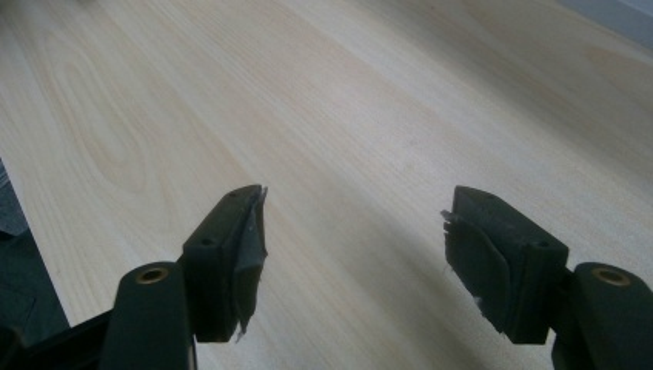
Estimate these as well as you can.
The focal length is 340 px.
Prompt: The spot at pixel column 513, row 54 from the spot at pixel column 405, row 309, distance? I need it in inches.
Response: About 5 inches

Prompt: How far off is the spot at pixel column 636, row 205 from whoever took this picture? I need it in inches.
Response: About 5 inches

Prompt: I need to know: is the spot at pixel column 513, row 54 over 4 inches from the camera?
Response: Yes

Prompt: Is the spot at pixel column 342, row 299 farther from the camera than the spot at pixel column 468, row 54?
Response: No

Prompt: The spot at pixel column 208, row 242 or the spot at pixel column 405, row 309, which one's closer?
Response: The spot at pixel column 208, row 242

